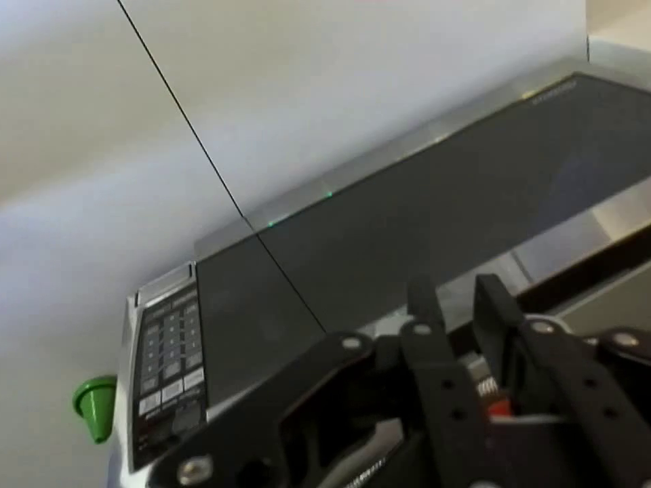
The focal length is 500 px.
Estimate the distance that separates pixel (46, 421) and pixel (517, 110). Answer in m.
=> 0.664
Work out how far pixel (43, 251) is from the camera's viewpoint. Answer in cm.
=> 53.8
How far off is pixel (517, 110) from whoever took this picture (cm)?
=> 50.9
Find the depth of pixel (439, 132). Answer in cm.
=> 53.9
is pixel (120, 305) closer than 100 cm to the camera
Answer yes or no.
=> Yes.
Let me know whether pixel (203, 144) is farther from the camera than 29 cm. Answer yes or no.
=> Yes.
